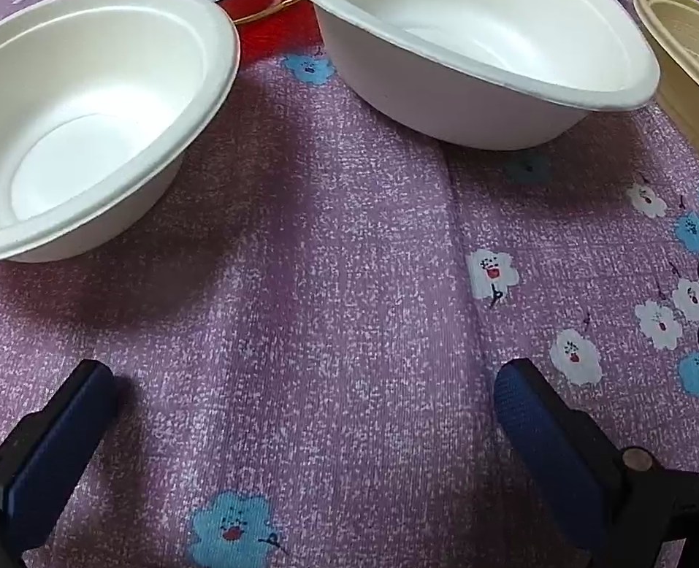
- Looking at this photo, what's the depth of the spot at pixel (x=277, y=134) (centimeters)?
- ~15.3 cm
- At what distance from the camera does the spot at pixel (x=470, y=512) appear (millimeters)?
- ~99 mm
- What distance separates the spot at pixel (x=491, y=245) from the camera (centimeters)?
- ~13.8 cm
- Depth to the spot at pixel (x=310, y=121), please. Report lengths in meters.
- ~0.157 m
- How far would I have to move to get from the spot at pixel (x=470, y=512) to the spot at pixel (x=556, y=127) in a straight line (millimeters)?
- ~107 mm
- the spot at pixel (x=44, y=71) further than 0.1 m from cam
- yes
